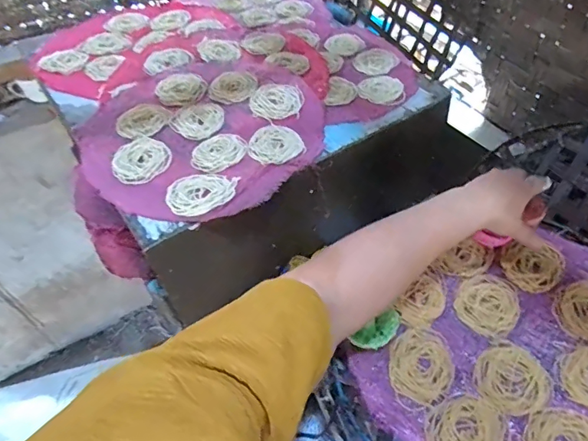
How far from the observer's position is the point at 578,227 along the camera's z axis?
584 millimetres

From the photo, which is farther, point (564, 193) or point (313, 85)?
point (313, 85)

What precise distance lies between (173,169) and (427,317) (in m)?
0.384

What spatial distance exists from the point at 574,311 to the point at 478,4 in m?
0.601

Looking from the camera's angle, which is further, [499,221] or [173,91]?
[173,91]

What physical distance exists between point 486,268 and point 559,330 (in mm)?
106

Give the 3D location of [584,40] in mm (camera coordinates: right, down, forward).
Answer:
(455, -283, 644)

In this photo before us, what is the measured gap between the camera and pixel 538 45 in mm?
723

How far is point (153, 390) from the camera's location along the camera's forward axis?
23.5 centimetres

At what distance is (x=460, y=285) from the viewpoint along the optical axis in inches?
20.63

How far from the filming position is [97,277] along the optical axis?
1.428m

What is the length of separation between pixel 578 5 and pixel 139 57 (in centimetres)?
72.9

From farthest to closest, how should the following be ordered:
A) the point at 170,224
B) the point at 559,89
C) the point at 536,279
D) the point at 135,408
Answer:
the point at 559,89, the point at 170,224, the point at 536,279, the point at 135,408

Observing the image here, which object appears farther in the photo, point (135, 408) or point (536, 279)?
point (536, 279)

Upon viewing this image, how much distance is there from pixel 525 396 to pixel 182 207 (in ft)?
1.473

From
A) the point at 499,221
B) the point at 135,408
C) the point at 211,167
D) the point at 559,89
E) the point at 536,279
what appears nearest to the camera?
the point at 135,408

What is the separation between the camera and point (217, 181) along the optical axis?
0.625 metres

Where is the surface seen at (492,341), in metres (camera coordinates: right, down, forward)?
(0.219, 0.132, 0.475)

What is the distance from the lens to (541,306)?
1.613 ft

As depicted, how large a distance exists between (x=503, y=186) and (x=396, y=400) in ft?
0.790

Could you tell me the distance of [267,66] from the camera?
79.2cm

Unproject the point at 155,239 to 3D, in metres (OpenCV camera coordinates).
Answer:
(-0.157, 0.021, 0.577)

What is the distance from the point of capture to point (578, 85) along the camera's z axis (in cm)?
68.5
